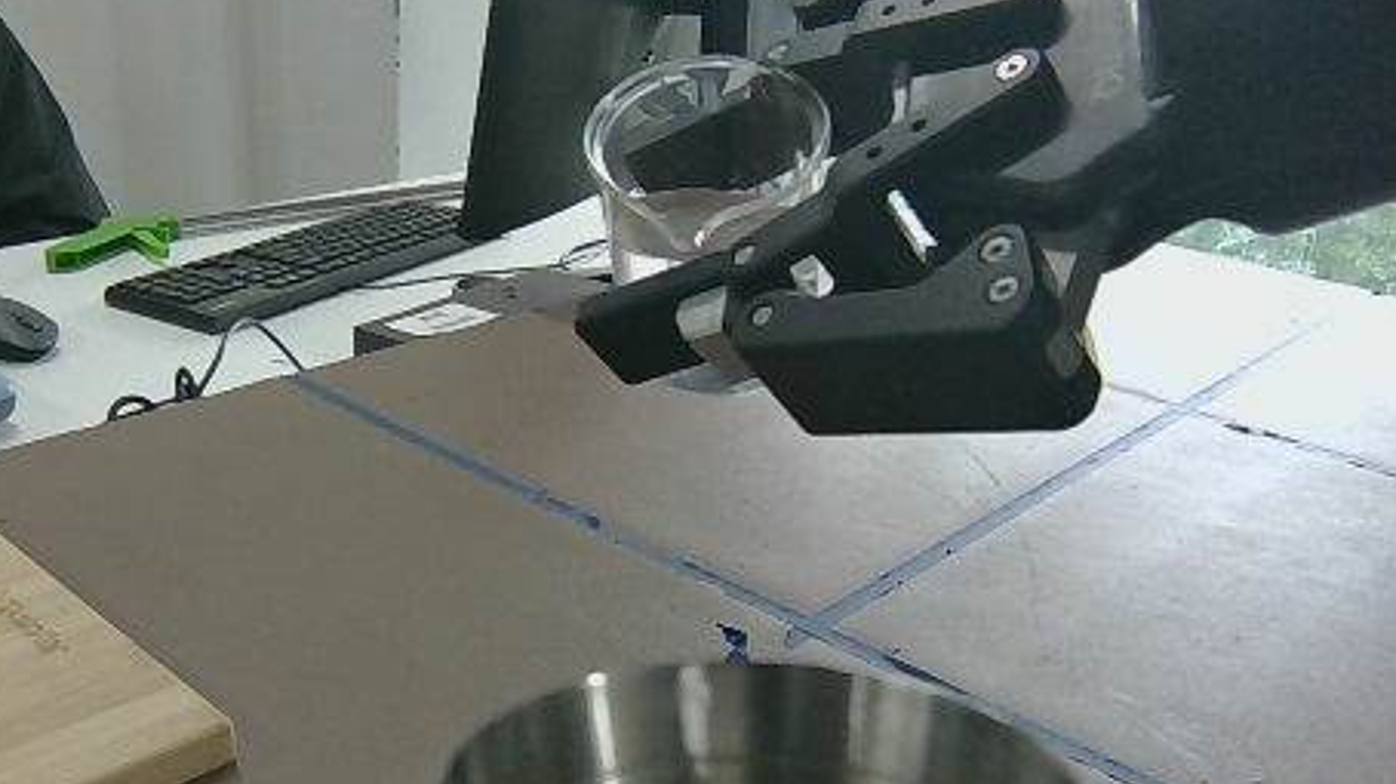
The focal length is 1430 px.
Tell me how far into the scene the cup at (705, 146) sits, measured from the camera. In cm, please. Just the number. 28.1
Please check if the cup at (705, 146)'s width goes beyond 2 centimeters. Yes.
